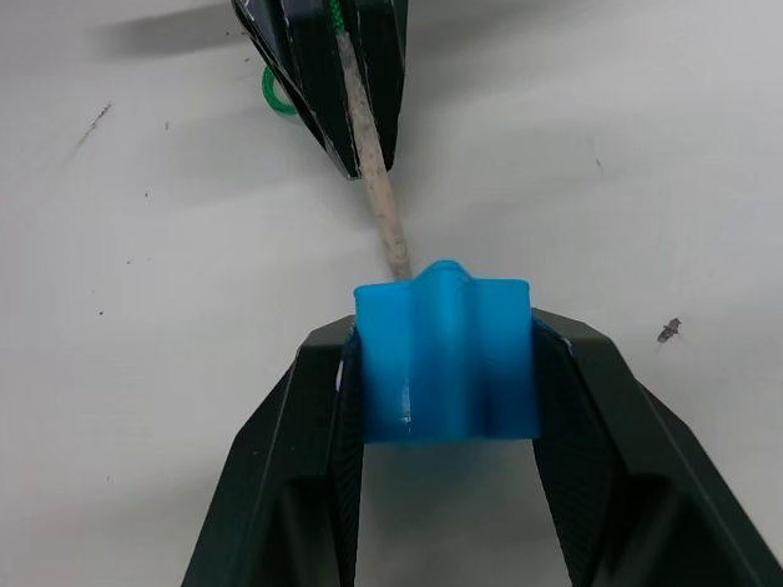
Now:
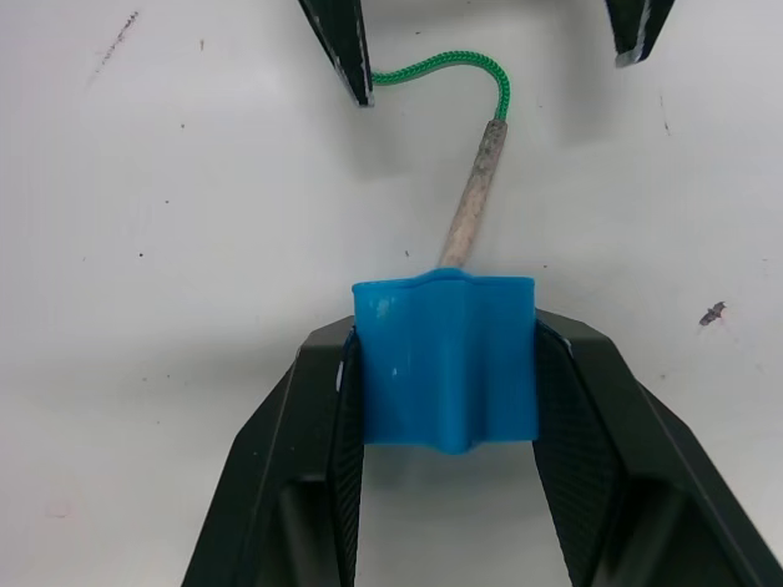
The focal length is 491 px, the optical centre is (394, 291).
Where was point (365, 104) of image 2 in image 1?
moved
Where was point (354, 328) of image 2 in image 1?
on the gripper
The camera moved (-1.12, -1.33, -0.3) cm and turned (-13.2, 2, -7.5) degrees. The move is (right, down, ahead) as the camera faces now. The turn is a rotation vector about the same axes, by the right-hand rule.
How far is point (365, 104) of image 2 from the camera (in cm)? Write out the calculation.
In image 1: it moved, so can't triangulate
Estimated depth ≈ 9.1 cm
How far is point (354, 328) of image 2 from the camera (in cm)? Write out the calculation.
In image 1: it moves with the camera, so can't triangulate
Estimated depth ≈ 8.7 cm
